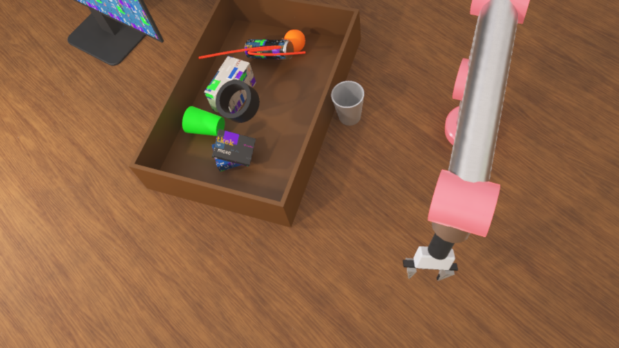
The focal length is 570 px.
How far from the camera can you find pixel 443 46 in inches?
61.62

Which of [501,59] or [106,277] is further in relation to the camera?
[106,277]

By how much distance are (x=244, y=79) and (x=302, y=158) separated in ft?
1.078

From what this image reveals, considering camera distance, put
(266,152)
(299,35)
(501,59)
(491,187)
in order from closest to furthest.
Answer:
(491,187) → (501,59) → (266,152) → (299,35)

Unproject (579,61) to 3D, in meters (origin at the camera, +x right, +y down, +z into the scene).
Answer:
(0.711, -0.297, 1.489)

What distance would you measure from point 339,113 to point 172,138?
0.451m

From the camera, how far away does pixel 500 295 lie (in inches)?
48.43

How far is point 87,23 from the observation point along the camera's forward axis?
176.1cm

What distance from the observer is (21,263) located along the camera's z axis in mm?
1408

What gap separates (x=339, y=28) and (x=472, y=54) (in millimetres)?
606

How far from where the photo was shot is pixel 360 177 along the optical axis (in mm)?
1406

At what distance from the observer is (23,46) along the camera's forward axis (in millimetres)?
1762

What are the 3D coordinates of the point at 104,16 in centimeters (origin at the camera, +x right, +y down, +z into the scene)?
(-60.0, -46.0, 165.7)

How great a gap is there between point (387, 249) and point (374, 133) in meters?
0.318

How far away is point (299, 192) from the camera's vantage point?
1362 mm

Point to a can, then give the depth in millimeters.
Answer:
(257, 43), 1565 millimeters

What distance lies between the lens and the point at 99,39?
1723 mm

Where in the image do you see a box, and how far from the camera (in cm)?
(233,148), 140.5 cm
